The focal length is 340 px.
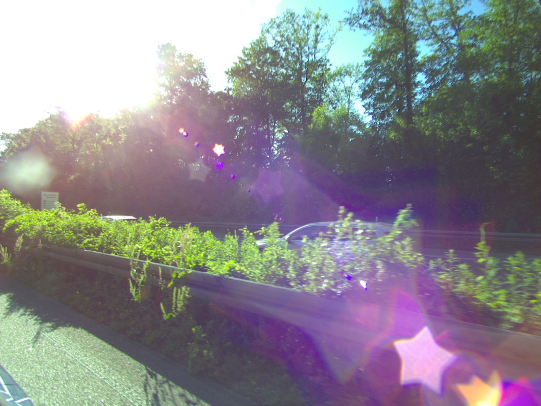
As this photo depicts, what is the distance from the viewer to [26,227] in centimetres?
880

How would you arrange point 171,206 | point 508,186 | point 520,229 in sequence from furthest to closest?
point 171,206
point 508,186
point 520,229

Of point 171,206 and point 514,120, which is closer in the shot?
point 514,120

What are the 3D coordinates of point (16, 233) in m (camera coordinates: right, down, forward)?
(-6.62, 0.78, 8.63)

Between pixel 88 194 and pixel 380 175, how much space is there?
4011cm

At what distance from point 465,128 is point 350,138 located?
6.02 metres

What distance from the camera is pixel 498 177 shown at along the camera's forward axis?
16.5m

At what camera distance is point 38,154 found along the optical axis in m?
74.3

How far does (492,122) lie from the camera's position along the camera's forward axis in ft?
51.6

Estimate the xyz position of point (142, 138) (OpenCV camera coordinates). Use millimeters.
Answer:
(-13585, -6705, 35551)

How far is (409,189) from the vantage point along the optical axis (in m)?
18.4

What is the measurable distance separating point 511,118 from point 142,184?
3546 cm

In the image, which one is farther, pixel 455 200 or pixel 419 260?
pixel 455 200

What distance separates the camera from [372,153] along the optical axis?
23.7m

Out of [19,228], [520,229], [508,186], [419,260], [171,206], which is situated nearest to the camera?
[419,260]

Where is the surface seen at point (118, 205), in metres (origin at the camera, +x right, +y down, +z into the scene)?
(-18.40, 0.35, 40.31)

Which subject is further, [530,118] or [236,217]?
[236,217]

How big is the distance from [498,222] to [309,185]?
10.7 meters

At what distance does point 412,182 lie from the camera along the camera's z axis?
18366 millimetres

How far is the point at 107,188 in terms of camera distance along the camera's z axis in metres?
44.0

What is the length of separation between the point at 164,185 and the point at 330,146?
69.3ft

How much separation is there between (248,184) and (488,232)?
1719cm

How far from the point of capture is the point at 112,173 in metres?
46.1
